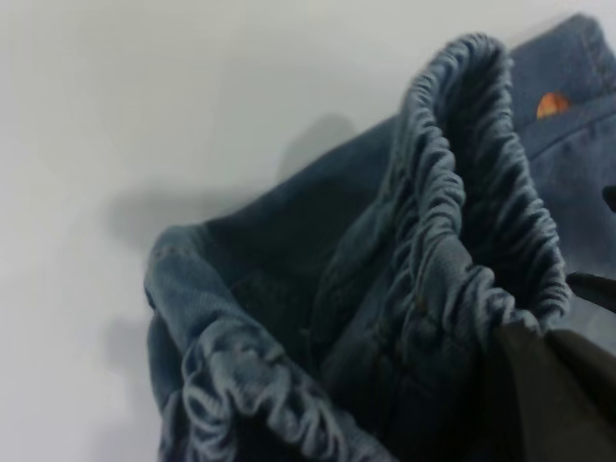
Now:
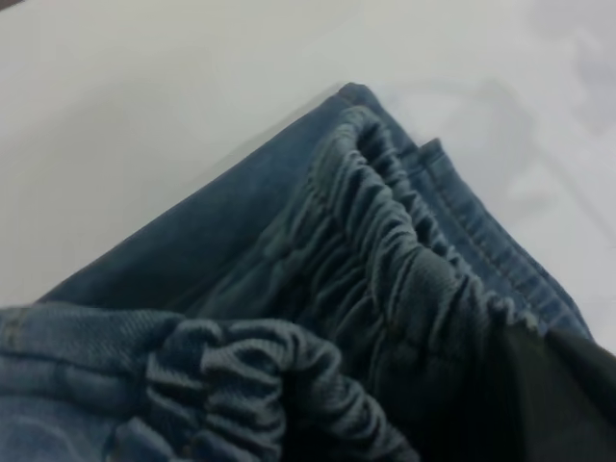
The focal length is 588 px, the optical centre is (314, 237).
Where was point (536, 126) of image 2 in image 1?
out of view
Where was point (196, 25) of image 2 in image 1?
out of view
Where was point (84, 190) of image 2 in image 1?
[368, 72]
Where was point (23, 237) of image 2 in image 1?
[316, 99]
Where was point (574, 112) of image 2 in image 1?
out of view
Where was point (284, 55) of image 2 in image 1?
out of view
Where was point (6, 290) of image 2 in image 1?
[295, 138]
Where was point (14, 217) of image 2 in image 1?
[312, 80]
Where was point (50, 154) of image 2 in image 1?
[348, 35]
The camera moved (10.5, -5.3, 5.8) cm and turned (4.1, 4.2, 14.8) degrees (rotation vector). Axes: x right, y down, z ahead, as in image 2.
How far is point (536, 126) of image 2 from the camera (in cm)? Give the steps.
In image 1: out of view, so can't triangulate
Depth by eye ≈ 39.4 cm
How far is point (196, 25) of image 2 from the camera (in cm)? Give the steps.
In image 1: out of view, so can't triangulate
Depth by eye ≈ 35.3 cm
